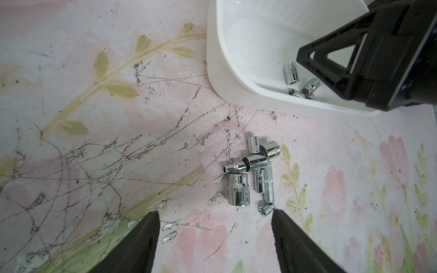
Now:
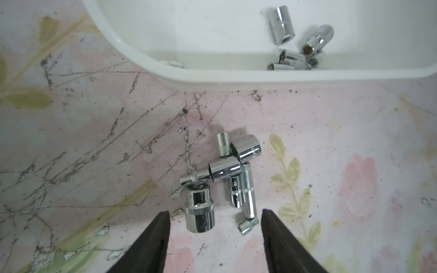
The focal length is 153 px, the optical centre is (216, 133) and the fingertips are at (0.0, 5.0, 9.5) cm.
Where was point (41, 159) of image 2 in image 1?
[122, 138]
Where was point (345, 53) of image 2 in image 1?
[324, 98]
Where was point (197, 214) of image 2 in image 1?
[237, 191]
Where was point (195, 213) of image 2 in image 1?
[236, 190]
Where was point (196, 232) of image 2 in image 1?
[235, 206]
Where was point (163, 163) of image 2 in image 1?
[211, 154]
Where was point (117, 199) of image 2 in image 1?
[176, 178]
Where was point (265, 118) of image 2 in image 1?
[278, 132]
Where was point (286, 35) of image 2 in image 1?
[294, 80]
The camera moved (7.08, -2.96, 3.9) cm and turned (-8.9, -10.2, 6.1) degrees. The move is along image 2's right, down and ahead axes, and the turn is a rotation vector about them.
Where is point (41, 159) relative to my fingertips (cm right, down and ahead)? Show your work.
Same point in image 1: (122, 138)
Lens distortion: small
With the camera's turn undone = (122, 138) rotated by (8.9, 10.2, -6.1) degrees = (156, 123)
Parallax in x = 156 − 41 = 115 px
Pixels from centre = 156 − 216 = -60 px
Depth = (focal length × move right − pixels from centre × move ahead) ÷ parallax = (153 × 7.08 − (-60) × 3.9) ÷ 115 = (1083.24 − (-234)) ÷ 115 = 1317.24 ÷ 115 = 11.5 cm
Right of the camera = (x − centre x) × depth ÷ focal length = (41 − 216) × 11.5 ÷ 153 = -13.2 cm
Down from the camera = (y − centre y) × depth ÷ focal length = (159 − 133) × 11.5 ÷ 153 = 2.0 cm
From the fingertips = (right, down, depth) − fingertips = (-13.2, 2.0, 11.5) − (0.0, 5.0, 9.5) = (-13.2, -3.0, 2.0) cm
Is that point where the fingertips would close? no
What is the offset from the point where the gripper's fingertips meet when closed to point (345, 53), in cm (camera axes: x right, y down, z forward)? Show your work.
Same point in image 1: (324, 98)
Lens distortion: small
With the camera's turn undone = (324, 98) rotated by (8.9, 10.2, -6.1) degrees = (373, 47)
Parallax in x = 373 − 345 = 28 px
Pixels from centre = 373 − 216 = 157 px
Depth = (focal length × move right − pixels from centre × move ahead) ÷ parallax = (153 × 7.08 − 157 × 3.9) ÷ 28 = (1083.24 − 612.3) ÷ 28 = 470.94 ÷ 28 = 16.8 cm
Right of the camera ≈ 14.3 cm
Down from the camera ≈ -8.1 cm
From the fingertips = (right, down, depth) − fingertips = (14.3, -8.1, 16.8) − (0.0, 5.0, 9.5) = (14.3, -13.1, 7.3) cm
Is that point where the fingertips would close? no
